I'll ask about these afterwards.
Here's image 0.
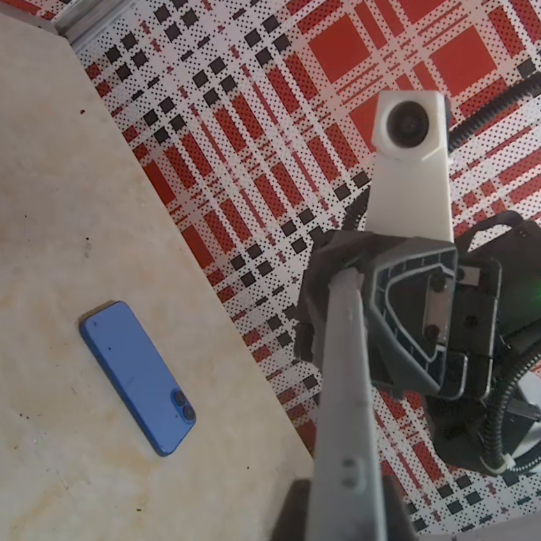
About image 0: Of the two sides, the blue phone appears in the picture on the left.
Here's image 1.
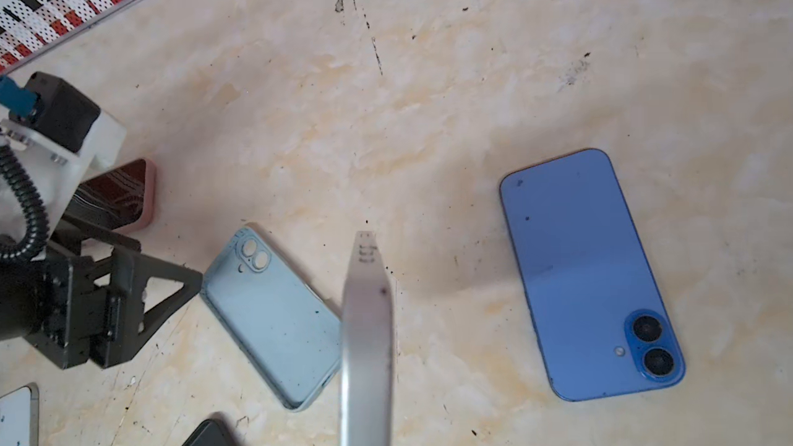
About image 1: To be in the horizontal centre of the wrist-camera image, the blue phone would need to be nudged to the left.
